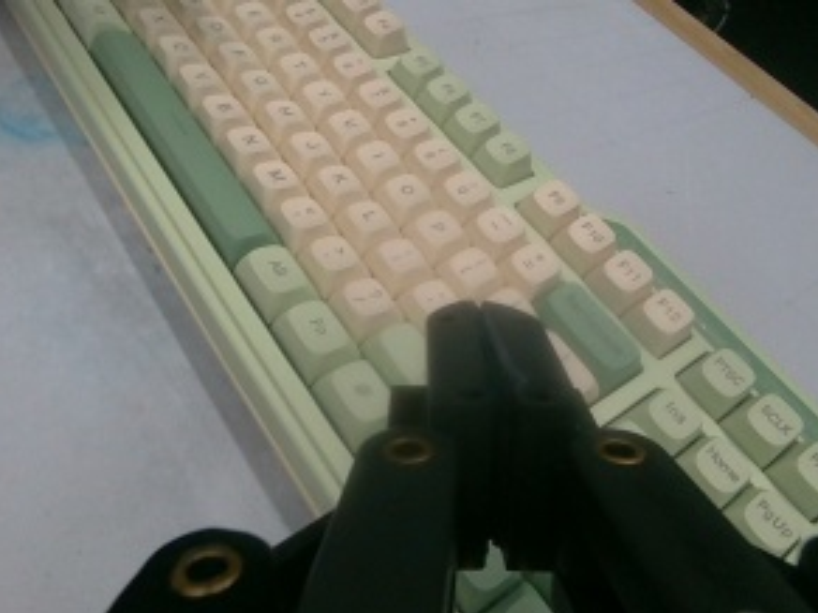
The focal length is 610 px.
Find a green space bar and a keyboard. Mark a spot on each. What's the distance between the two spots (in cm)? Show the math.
Green space bar: pixel (226, 209), depth ≈ 19.1 cm
Keyboard: pixel (344, 203), depth ≈ 20.6 cm
Offset across the image ≈ 3.5 cm
Depth offset = 20.6 − 19.1 = 1.5 cm
Total distance = √(offset across the image² + depth offset²) = √(3.5² + 1.5²) = 3.8 cm
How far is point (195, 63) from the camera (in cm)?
22.8
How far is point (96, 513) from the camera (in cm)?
15.7
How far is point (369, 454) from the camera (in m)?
0.07
